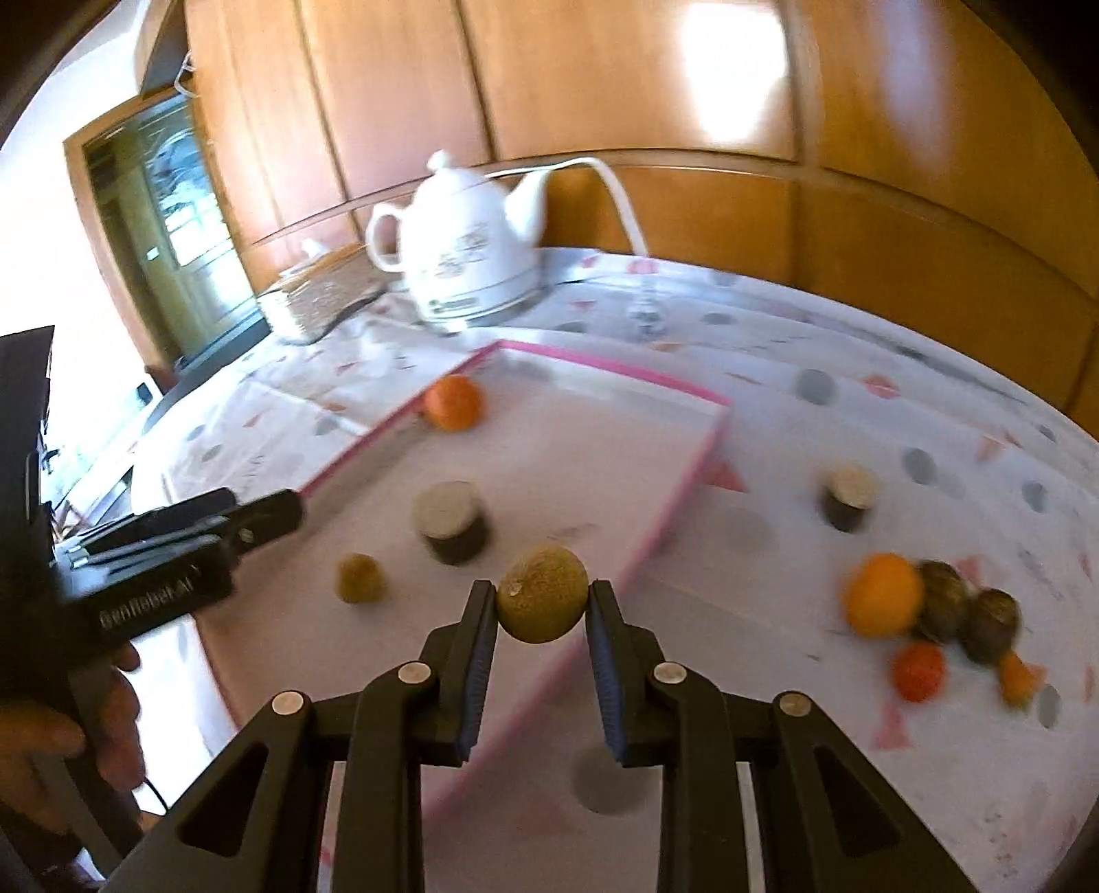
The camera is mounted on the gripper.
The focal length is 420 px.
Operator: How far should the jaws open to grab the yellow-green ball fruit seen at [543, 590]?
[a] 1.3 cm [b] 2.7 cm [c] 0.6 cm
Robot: [b] 2.7 cm
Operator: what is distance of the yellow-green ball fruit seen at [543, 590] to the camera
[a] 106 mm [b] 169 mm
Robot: [a] 106 mm
